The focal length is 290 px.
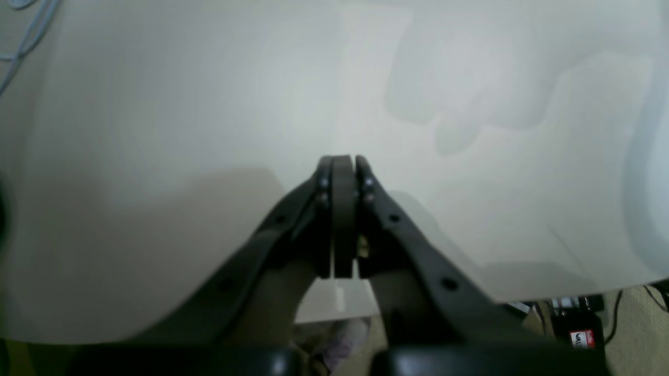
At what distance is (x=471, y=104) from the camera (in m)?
0.147

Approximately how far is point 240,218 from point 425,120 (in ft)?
0.416

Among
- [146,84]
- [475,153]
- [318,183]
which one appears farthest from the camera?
[146,84]

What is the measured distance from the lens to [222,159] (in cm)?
18.9

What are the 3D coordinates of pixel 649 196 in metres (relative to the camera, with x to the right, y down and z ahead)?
(0.145, 0.004, 0.126)

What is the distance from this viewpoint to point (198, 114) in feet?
0.636

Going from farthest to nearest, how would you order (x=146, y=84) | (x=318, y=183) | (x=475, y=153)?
(x=146, y=84) > (x=475, y=153) > (x=318, y=183)

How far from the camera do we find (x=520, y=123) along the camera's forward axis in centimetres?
14.1

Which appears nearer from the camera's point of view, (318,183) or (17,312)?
(318,183)

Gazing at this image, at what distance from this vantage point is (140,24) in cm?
20.7

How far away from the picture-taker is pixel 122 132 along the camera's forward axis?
0.211 meters

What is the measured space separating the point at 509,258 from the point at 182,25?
0.248m

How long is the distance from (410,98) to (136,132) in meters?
0.191

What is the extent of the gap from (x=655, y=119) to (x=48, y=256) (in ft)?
1.324

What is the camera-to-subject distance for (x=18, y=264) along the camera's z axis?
24.0cm

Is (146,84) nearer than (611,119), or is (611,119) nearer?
(611,119)

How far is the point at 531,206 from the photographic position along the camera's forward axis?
0.458ft

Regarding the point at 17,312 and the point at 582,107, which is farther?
the point at 17,312

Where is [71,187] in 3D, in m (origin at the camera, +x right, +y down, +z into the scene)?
(-0.205, 0.000, 0.225)

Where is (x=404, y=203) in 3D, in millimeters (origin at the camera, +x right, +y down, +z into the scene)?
(38, 8, 156)

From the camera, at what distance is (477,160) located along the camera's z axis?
146 millimetres

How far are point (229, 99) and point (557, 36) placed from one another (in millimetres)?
186

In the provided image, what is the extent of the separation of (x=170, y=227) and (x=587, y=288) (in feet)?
0.805
